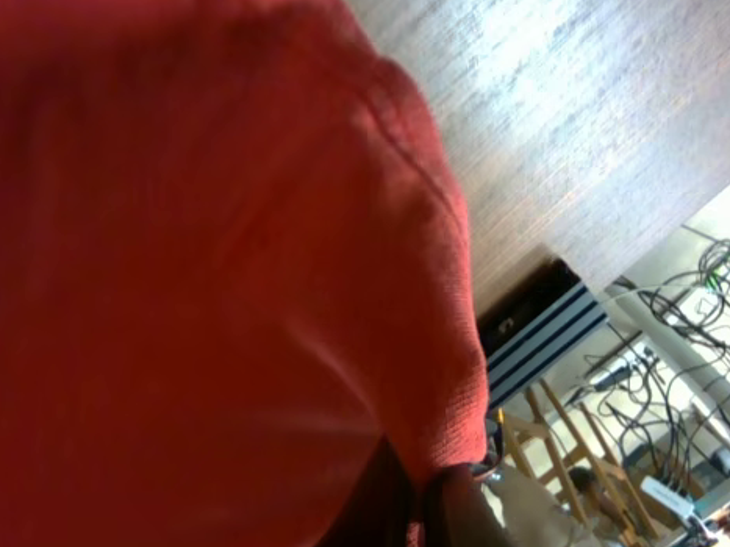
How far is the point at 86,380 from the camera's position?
177mm

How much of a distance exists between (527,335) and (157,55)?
0.774 ft

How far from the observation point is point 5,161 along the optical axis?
0.162 m

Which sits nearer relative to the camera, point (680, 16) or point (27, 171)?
point (27, 171)

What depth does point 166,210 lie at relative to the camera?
0.172 m

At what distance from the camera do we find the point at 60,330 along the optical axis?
0.175 m

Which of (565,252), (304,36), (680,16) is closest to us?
(304,36)

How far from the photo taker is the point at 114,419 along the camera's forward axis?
178 millimetres

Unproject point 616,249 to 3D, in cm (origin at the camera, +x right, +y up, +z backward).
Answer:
(15.9, 1.5, -30.6)

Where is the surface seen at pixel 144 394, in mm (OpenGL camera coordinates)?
(-74, -41, -178)

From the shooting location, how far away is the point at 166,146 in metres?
0.167

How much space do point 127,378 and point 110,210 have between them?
5.6 centimetres

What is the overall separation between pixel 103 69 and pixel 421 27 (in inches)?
4.07

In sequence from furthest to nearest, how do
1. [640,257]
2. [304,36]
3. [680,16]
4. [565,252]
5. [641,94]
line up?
[640,257]
[565,252]
[641,94]
[680,16]
[304,36]

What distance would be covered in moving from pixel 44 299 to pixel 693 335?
157.6 cm

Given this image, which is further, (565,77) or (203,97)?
(565,77)

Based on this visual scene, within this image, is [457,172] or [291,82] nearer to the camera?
[291,82]

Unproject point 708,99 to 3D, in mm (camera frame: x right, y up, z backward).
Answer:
(182, 93, -250)

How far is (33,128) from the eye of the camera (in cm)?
16.1

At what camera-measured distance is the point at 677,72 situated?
0.232 metres

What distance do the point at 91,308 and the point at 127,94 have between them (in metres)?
0.070

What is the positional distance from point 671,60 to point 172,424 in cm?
26.3

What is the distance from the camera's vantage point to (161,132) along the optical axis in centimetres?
16.6
